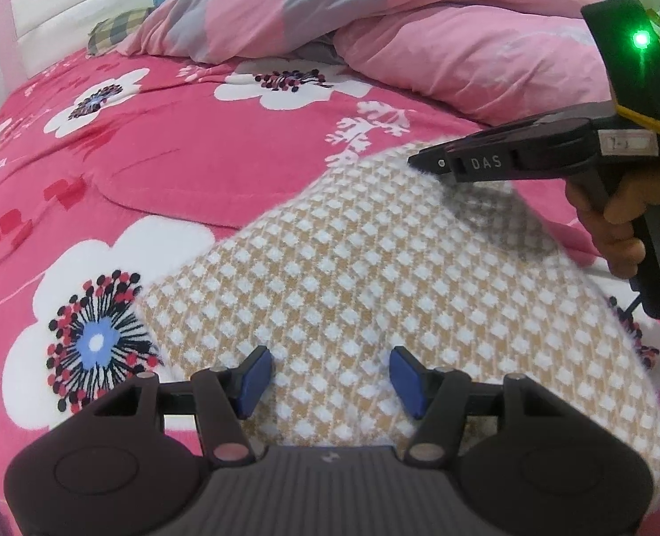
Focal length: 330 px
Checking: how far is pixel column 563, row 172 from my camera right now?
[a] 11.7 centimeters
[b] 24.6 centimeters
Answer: a
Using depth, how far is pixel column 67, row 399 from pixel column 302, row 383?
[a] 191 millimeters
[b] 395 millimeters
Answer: a
